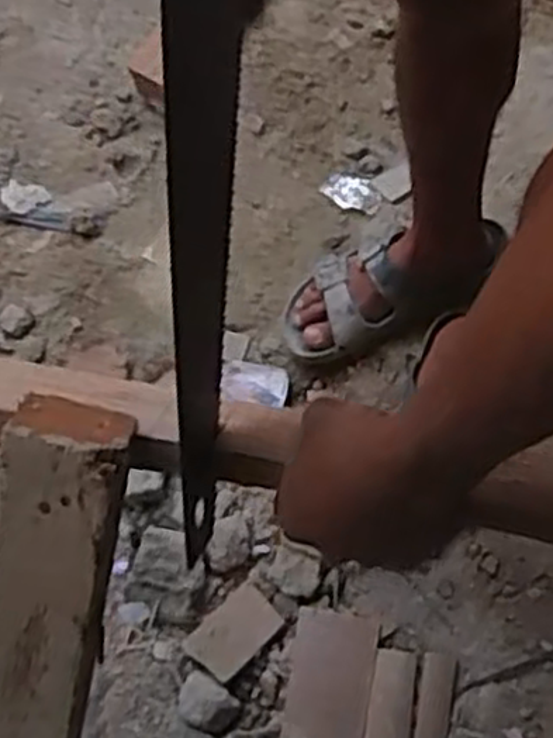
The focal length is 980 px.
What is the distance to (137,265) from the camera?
113.4 cm

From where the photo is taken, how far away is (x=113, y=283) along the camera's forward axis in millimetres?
1122

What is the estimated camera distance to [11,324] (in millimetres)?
1107

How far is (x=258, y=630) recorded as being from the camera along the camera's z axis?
0.943m

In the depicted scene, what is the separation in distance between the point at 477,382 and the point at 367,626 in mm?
629

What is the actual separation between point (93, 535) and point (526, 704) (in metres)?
0.559

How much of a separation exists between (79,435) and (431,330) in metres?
0.607

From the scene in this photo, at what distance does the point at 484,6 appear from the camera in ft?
2.428

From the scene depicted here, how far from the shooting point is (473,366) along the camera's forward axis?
0.363 meters

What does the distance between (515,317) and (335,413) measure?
6.03 inches

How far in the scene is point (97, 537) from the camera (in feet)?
1.697

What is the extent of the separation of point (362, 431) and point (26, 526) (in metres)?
0.198

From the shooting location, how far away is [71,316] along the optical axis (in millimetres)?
1105

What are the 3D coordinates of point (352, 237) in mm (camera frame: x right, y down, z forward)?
(89, -149, 1129)

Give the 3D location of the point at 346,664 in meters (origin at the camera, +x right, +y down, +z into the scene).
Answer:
(0.068, 0.286, 0.924)

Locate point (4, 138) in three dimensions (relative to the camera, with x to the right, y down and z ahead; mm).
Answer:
(-317, -268, 1220)

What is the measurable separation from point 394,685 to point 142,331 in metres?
0.468

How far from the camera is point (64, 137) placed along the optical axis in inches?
48.12
